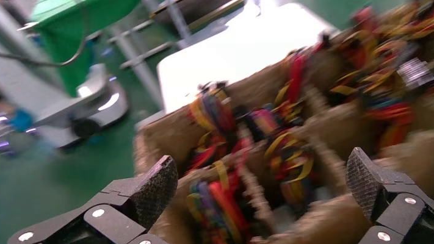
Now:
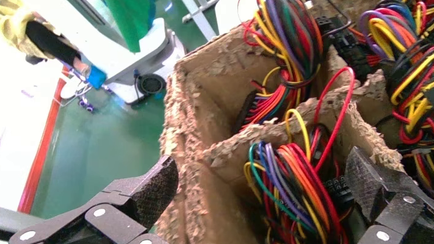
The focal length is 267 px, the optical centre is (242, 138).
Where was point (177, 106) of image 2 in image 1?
[145, 158]
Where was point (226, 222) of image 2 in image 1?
[178, 234]
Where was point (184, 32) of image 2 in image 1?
[122, 77]
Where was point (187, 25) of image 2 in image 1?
[125, 71]
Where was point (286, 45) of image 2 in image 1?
[214, 123]
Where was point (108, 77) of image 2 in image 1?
[38, 120]
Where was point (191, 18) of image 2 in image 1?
[130, 65]
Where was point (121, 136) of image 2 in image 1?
[48, 183]
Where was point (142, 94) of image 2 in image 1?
[76, 138]
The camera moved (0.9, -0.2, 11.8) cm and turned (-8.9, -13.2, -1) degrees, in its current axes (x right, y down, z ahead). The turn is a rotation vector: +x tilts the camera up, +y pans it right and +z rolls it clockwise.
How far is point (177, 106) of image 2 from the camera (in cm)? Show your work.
Same point in image 1: (145, 158)
Lens distortion: small
Corrected for the turn = (145, 158) rotated by (8.9, 13.2, 1) degrees = (210, 115)
Disparity in x = 210 - 177 = 33 px
Pixels from centre = 210 - 242 = -32 px
Depth = (focal length * move right - pixels from centre * move ahead) / disparity = (267 * 0.9 - (-32) * 11.8) / 33 = (240.3 - (-377.6)) / 33 = 617.9 / 33 = 18.7 cm
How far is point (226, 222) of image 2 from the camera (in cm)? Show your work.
Same point in image 1: (178, 234)
Lens distortion: small
Corrected for the turn = (178, 234) rotated by (8.9, 13.2, 1) degrees = (241, 187)
Disparity in y = 187 - 222 = -35 px
Pixels from centre = 187 - 138 = 49 px
Depth = (focal length * move down - pixels from centre * move ahead) / disparity = (267 * (-0.2) - 49 * 11.8) / (-35) = (-53.4 - 578.2) / (-35) = -631.6 / (-35) = 18.0 cm
